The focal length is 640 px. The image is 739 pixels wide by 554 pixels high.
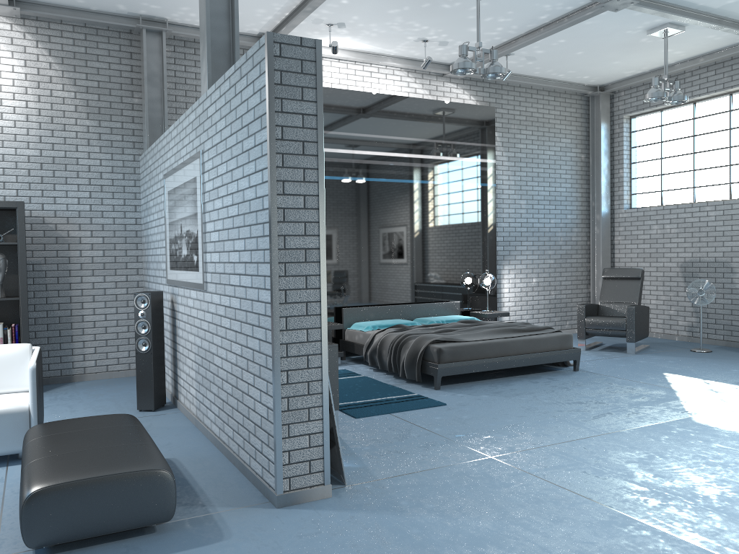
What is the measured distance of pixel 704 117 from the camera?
30.2ft

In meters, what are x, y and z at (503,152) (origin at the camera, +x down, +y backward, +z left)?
(-1.89, -9.74, -2.04)

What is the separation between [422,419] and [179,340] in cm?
222

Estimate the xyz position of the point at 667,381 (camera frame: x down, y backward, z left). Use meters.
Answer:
(1.06, -6.52, -3.03)

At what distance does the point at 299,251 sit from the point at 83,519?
1.64 metres

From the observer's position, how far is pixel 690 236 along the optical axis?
30.3 ft

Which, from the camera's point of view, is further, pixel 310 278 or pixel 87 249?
pixel 87 249

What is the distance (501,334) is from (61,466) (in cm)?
495

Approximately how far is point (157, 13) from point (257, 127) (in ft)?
14.2

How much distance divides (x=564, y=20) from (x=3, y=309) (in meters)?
6.80

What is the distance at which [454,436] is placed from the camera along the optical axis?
4.67m

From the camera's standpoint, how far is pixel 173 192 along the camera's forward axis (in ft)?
18.2

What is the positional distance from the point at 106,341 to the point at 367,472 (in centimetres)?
441

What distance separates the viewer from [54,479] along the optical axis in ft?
9.57

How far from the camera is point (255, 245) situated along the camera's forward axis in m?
3.60

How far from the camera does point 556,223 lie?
10.3 meters

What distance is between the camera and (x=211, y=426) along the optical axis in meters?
4.65

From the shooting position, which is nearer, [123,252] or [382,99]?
[123,252]

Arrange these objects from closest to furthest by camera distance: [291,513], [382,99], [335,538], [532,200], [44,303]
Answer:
[335,538]
[291,513]
[44,303]
[382,99]
[532,200]

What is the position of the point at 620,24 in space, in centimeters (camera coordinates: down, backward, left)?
(-297, -752, -295)

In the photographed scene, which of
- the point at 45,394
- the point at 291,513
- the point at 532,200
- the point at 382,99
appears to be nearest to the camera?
the point at 291,513

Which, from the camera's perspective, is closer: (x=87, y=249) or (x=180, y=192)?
(x=180, y=192)

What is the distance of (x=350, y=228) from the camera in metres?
8.39
